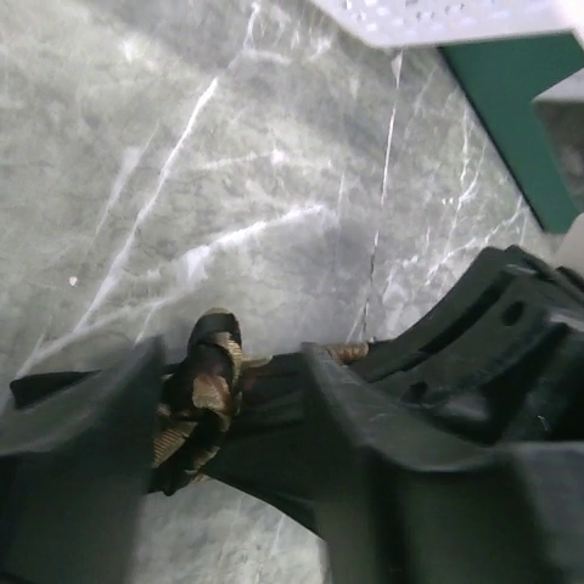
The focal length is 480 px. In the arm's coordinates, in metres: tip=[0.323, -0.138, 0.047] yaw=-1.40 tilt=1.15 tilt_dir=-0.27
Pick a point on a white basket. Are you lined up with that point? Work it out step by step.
White basket: at (382, 23)
Going straight down, the gripper lands at: (224, 351)
Gap right in the image: about 0.086 m
Gap up in the image: about 0.151 m
Image right, in the arm's axes = (cos(yaw), sin(yaw)) = (cos(-1.40), sin(-1.40)) = (0.170, -0.985)
Image up, in the arm's axes = (-sin(yaw), cos(yaw)) = (0.985, 0.170)
Move = gap right * image right + gap up * image up = 0.086 * (0.170, -0.985) + 0.151 * (0.985, 0.170) = (0.163, -0.059) m
Target = tip + move = (0.323, -0.138) + (0.163, -0.059) = (0.486, -0.197) m
Length of the move = sqrt(0.163^2 + (-0.059)^2) = 0.173 m
Lined up (within 0.02 m)? 0.173 >= 0.02, so no
